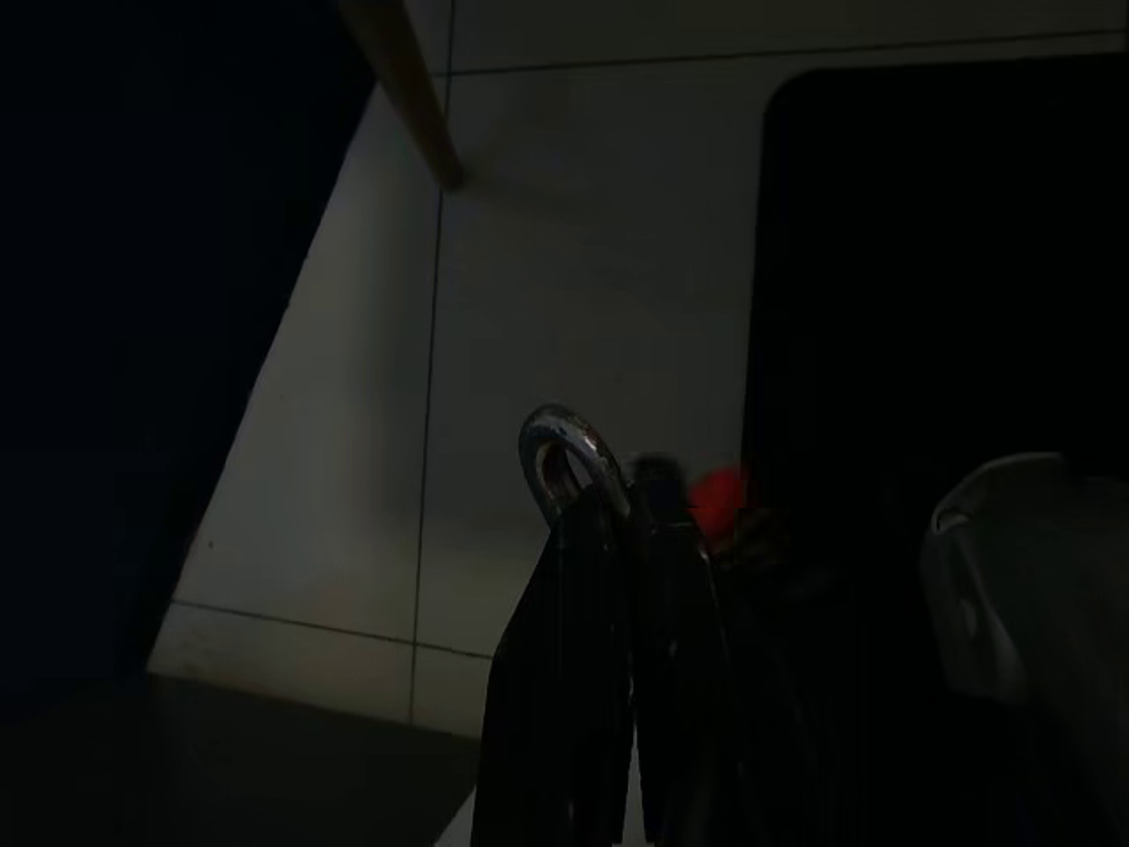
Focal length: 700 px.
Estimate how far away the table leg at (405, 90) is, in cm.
52.9
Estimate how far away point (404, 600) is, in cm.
68.7
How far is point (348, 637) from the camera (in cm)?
70.4
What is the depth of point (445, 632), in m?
0.676
